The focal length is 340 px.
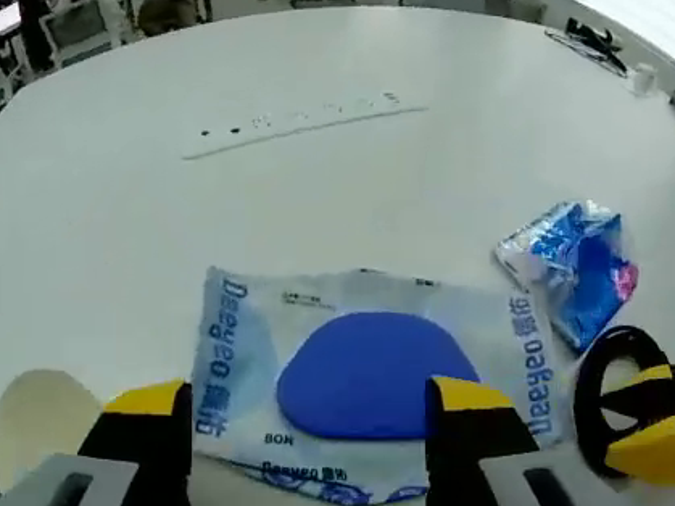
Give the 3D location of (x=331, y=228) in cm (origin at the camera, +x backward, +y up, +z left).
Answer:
(-25.3, 1.9, 0.5)

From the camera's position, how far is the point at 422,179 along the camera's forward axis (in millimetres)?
294

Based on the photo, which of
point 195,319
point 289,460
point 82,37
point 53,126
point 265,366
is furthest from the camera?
point 82,37

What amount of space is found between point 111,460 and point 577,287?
0.29 meters

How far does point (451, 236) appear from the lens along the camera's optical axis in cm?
25.4

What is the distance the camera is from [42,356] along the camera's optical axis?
0.543 ft

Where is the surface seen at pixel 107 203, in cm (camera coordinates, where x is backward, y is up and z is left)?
(-25.9, 4.3, 21.0)

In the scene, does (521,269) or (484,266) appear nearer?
(521,269)

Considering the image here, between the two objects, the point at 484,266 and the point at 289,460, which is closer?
the point at 289,460

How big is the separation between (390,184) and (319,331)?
15.3cm

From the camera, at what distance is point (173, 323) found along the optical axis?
197mm

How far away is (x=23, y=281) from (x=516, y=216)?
1.435 feet

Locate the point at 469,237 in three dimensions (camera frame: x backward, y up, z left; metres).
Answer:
(-0.254, 0.011, -0.104)

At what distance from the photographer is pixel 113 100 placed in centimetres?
39.2

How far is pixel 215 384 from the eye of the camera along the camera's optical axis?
0.16 meters

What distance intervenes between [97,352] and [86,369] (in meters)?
0.01

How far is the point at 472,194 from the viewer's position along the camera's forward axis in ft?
0.94

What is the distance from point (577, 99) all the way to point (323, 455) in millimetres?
704

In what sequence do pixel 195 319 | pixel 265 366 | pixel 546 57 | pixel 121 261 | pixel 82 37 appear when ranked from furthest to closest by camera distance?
pixel 82 37
pixel 546 57
pixel 121 261
pixel 195 319
pixel 265 366

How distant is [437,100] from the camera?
39.6 centimetres

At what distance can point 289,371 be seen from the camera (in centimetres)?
17.2

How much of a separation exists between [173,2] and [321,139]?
247.3 centimetres

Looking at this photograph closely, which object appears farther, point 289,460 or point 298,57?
point 298,57
